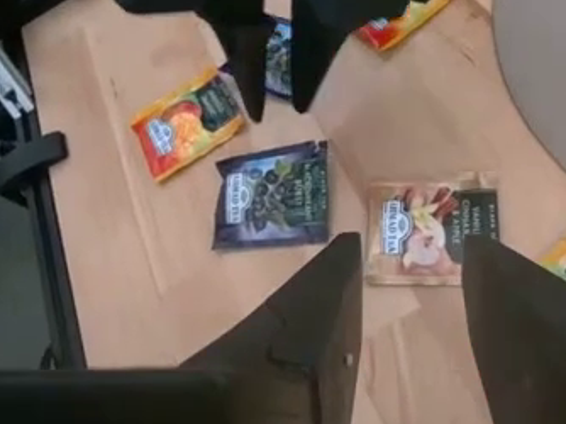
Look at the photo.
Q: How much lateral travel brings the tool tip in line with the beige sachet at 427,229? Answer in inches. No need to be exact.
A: It's 1 in to the right.
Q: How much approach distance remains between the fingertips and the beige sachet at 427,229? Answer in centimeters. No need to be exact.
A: Something like 18 cm.
